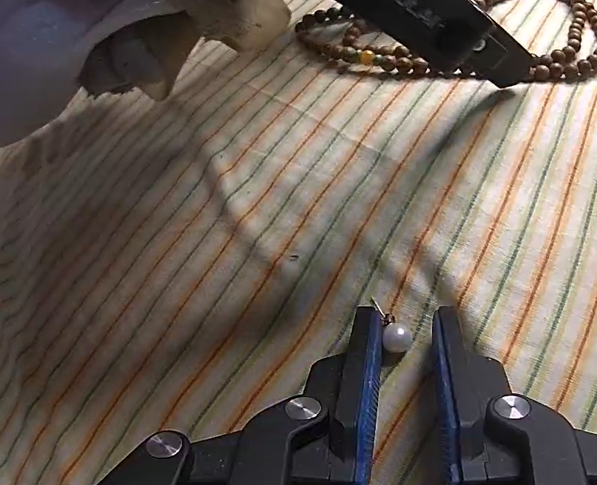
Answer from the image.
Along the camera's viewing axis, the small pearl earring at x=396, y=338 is 0.118 metres out.
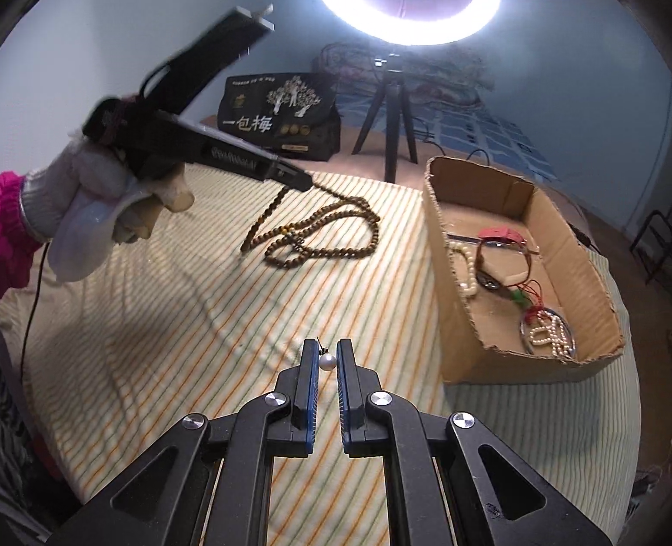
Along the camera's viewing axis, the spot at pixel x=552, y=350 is 0.172 metres out.
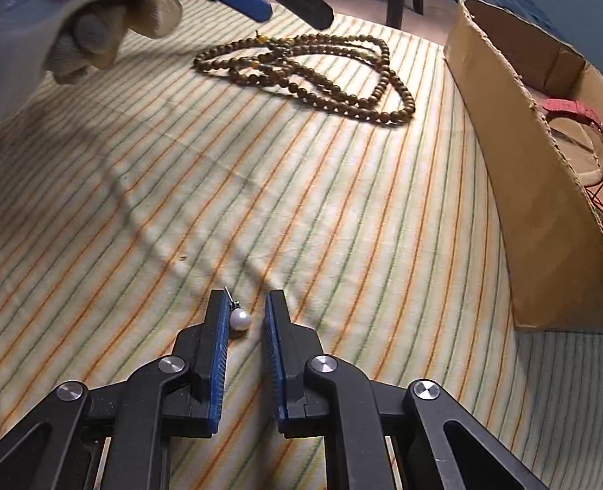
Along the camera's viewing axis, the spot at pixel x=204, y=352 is 0.083 metres out.
